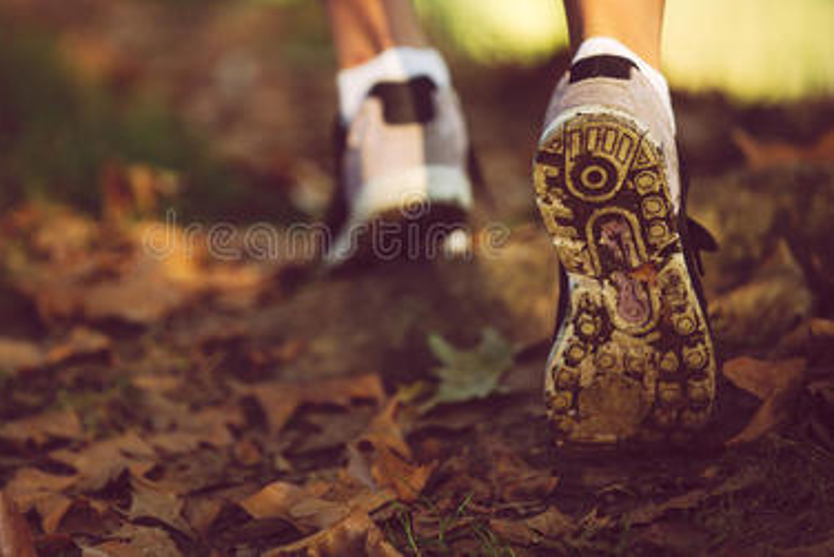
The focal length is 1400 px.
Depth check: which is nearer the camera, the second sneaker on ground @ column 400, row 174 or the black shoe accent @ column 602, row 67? The black shoe accent
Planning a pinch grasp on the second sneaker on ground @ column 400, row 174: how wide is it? Approximately 10.1 cm
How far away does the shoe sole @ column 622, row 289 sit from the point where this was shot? Approximately 75.3 cm
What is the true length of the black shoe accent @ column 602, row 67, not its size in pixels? Approximately 3.5 cm
